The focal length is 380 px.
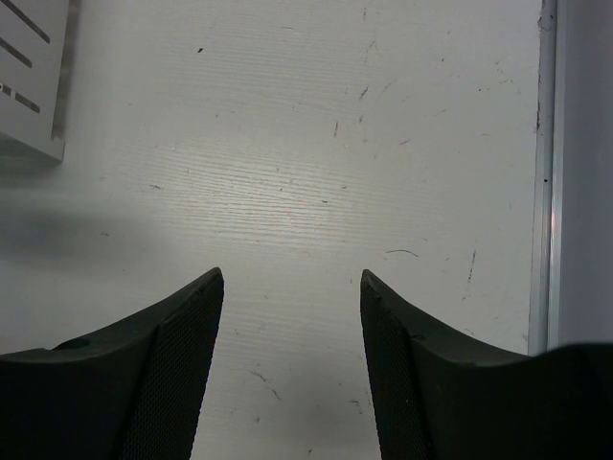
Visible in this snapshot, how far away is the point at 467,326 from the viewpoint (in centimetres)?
32.7

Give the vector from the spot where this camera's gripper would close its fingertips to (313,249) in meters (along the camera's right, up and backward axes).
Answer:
(0.012, 0.004, -0.184)

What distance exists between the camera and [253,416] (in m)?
0.316

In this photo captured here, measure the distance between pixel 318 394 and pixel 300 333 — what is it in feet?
0.174

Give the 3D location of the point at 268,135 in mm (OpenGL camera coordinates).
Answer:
(-35, 92, -344)

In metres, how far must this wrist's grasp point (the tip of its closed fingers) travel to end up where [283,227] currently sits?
0.188

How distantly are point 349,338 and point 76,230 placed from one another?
0.261 meters

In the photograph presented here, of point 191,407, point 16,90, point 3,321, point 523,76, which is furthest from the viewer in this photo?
point 523,76

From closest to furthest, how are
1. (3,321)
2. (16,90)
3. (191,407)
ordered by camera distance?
(191,407) < (16,90) < (3,321)

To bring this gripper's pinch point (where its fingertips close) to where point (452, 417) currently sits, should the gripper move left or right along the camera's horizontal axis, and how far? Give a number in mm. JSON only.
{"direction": "right", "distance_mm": 29}

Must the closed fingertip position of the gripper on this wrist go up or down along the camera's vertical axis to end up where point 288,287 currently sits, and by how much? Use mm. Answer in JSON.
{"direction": "down", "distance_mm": 29}

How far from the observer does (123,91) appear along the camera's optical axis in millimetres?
348

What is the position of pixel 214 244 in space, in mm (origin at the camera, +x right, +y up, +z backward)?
(-82, -8, -333)

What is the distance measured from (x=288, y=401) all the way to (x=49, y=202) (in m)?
0.277

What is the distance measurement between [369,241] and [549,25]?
0.282 metres

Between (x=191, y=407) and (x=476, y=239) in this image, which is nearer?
(x=191, y=407)

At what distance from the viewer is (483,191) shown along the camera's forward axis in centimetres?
34.0

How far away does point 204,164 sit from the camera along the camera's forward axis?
0.341 meters

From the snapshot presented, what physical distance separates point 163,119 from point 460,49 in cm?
28.8

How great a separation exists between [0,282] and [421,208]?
1.246 ft

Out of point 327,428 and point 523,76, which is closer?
point 327,428

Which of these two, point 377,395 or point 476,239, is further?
point 476,239

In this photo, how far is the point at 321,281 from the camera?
33.0 cm

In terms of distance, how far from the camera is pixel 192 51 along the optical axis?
1.156 feet

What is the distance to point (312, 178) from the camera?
0.340 meters

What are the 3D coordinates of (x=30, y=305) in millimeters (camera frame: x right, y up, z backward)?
(-242, -61, -325)

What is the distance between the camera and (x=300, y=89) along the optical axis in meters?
0.349
